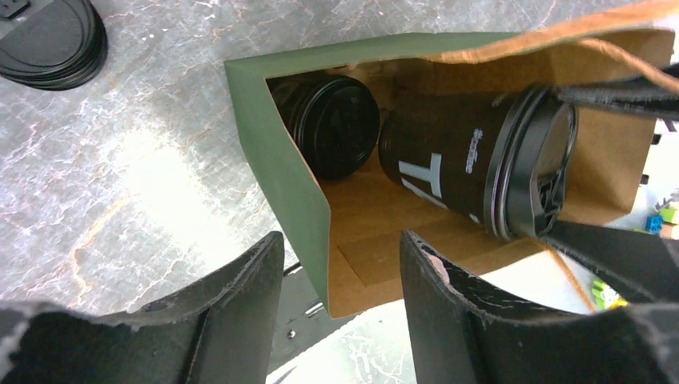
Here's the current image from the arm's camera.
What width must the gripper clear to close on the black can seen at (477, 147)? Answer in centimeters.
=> Roughly 7.4 cm.
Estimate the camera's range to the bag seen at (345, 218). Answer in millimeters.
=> It's roughly 251 mm from the lens.
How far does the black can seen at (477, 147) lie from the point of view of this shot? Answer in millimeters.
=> 172 mm, roughly.
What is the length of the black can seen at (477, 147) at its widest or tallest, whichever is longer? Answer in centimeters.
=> I'd guess 10.6 cm.
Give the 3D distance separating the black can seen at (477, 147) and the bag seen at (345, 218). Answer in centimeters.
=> Roughly 11.0 cm in a straight line.
